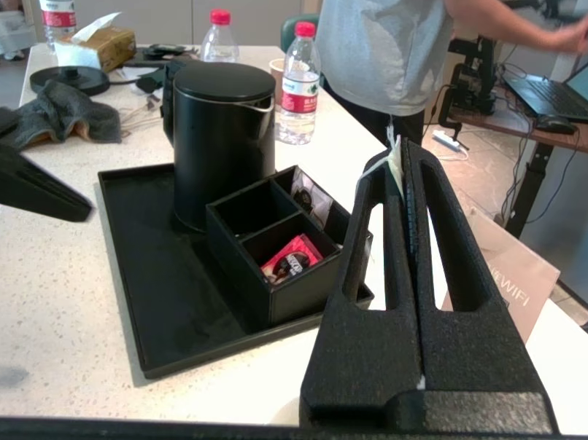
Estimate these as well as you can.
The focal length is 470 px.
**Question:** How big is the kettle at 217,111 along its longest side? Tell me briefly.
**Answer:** Somewhere around 0.170 m.

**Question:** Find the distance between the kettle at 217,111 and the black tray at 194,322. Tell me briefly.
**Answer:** Best guess: 0.227 m.

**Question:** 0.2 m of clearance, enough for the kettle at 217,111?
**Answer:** Yes.

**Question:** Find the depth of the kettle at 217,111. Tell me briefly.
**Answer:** Somewhere near 0.525 m.

